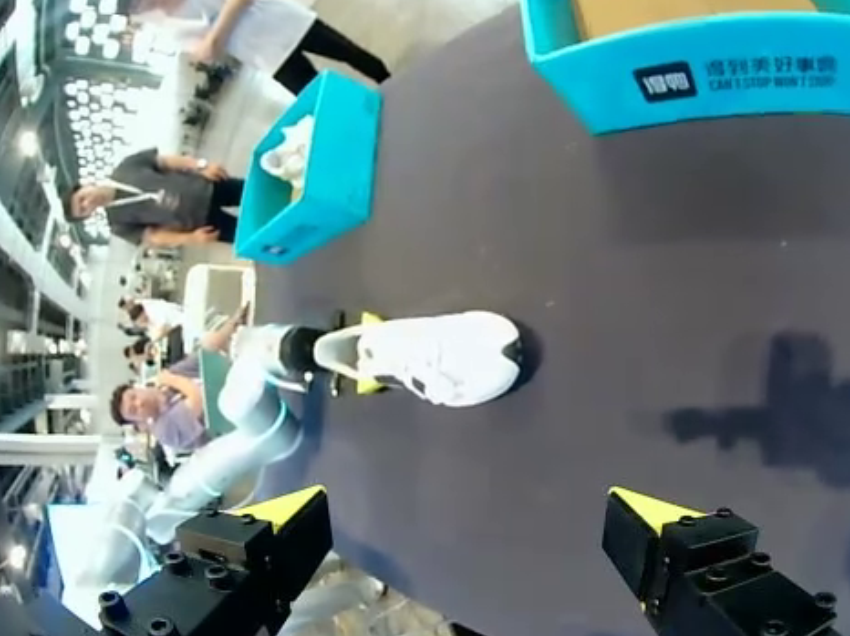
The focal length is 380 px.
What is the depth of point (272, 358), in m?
0.60
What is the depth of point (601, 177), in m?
0.37
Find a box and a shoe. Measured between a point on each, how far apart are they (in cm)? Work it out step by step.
Box: pixel (283, 225), depth ≈ 61.7 cm
Shoe: pixel (456, 361), depth ≈ 40.3 cm
Offset across the image ≈ 40.8 cm
Depth offset = 61.7 - 40.3 = 21.4 cm
Total distance = √(offset across the image² + depth offset²) = √(40.8² + 21.4²) = 46.1 cm
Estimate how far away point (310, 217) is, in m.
0.60
